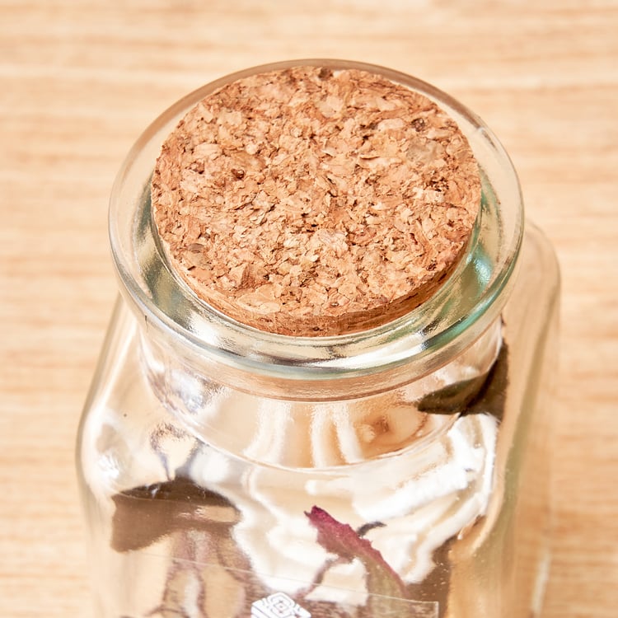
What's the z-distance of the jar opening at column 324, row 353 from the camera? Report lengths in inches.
7.5
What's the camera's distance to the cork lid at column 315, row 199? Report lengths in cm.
19.9
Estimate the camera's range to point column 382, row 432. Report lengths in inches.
8.2
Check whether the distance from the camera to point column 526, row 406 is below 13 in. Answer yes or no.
Yes
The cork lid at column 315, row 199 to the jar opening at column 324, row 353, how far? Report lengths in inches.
0.8
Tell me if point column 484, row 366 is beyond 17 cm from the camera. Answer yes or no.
Yes
